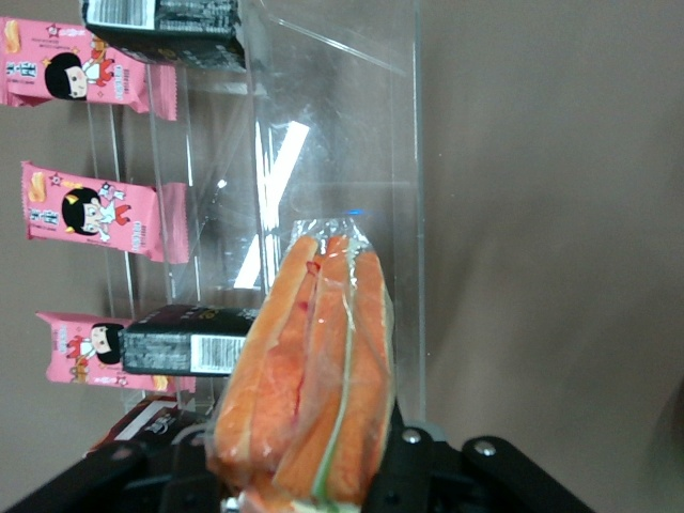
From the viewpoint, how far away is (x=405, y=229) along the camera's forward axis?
13.25 inches

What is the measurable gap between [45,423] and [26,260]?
15.7 centimetres

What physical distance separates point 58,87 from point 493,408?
0.41 metres

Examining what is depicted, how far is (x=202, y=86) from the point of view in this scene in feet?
1.09

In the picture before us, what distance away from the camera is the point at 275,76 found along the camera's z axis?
29.2cm

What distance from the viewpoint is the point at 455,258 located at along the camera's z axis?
0.34 metres

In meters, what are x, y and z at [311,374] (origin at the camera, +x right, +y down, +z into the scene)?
(-0.010, 0.033, 0.116)

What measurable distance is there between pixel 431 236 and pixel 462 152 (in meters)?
0.07

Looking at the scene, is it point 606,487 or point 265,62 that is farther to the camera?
point 606,487

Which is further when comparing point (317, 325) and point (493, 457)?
point (317, 325)

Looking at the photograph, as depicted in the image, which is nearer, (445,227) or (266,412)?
(266,412)

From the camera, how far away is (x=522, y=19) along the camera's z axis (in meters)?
0.31

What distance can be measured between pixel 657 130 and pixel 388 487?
36.0 cm

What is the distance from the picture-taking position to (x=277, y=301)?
14.1cm

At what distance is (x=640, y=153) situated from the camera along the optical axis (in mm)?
319

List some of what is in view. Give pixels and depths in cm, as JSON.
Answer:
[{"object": "sandwich", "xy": [310, 374], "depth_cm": 11.6}]

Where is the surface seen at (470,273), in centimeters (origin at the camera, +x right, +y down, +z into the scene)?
(10.2, 1.3, 34.0)

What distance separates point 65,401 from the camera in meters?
0.38
